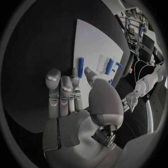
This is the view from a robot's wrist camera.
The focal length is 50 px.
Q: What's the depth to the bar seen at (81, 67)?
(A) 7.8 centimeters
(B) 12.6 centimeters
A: B
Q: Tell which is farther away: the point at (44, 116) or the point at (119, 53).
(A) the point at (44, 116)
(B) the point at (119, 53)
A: B
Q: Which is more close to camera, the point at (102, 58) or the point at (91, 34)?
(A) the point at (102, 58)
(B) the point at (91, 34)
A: B
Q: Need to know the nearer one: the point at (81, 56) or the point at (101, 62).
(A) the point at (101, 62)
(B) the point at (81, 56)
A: B
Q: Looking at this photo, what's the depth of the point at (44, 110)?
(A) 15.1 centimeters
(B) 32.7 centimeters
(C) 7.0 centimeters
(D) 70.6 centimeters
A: A
